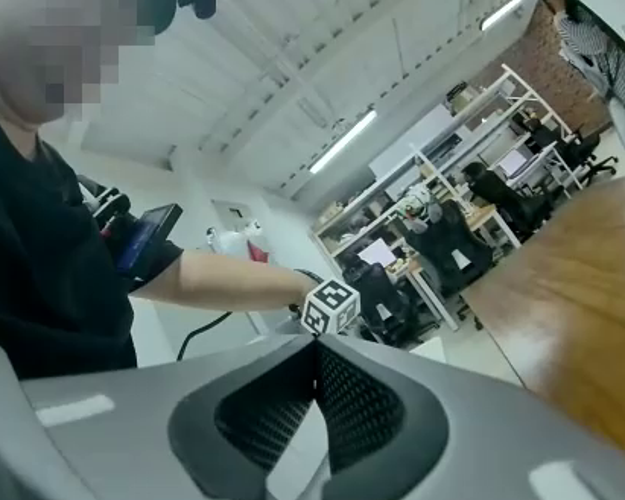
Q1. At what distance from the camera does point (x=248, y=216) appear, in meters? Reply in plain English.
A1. Measured from the camera, point (x=248, y=216) is 1.995 m away.

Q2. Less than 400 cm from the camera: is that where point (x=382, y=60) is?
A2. yes

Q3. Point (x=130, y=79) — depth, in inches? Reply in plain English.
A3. The distance between the lens and point (x=130, y=79) is 42.6 in.

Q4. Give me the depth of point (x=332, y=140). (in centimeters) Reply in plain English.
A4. The distance between the lens and point (x=332, y=140) is 323.6 cm.

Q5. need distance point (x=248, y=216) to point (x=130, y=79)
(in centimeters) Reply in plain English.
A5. The distance separating point (x=248, y=216) and point (x=130, y=79) is roughly 139.9 cm.

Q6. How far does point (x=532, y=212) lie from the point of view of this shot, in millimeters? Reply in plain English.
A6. The range from the camera to point (x=532, y=212) is 1371 mm.

